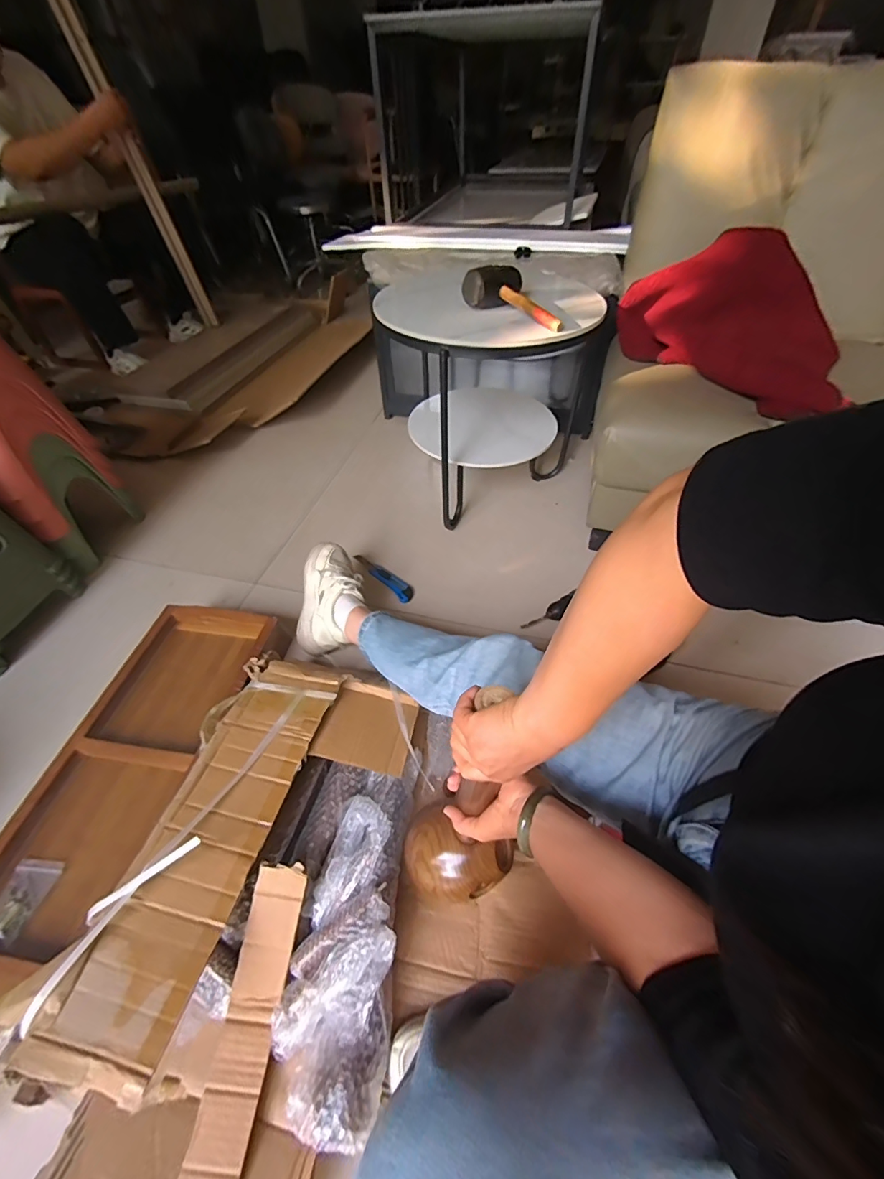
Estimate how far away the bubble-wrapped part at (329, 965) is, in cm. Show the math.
Edge pixels: (369, 774), (320, 1153)
True span ~ 46.8 cm
Span in pixels = sqrt((369 - 320)**2 + (1153 - 774)**2) = 382 px
Focal length ~ 460 px
Depth = focal length * true span / span in pixels = 460 * 46.8 / 382 = 56.4 cm
